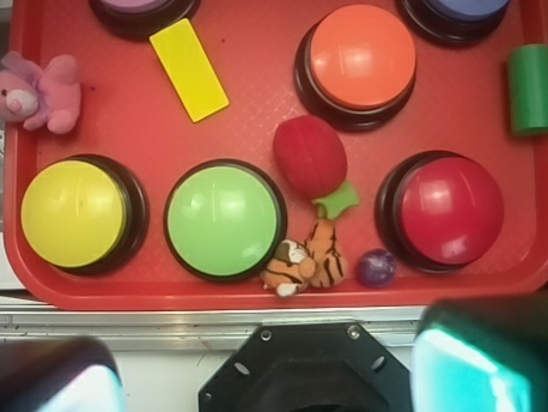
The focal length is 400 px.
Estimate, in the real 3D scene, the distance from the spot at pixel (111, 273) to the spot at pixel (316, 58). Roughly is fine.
21 centimetres.
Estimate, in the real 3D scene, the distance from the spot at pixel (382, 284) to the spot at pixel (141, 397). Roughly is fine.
19 centimetres.
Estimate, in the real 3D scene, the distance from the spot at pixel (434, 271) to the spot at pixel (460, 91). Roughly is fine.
14 centimetres.
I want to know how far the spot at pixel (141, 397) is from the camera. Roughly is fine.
28 centimetres.
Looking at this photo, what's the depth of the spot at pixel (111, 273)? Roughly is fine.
28 centimetres.
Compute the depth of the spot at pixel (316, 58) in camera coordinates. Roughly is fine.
26 centimetres.
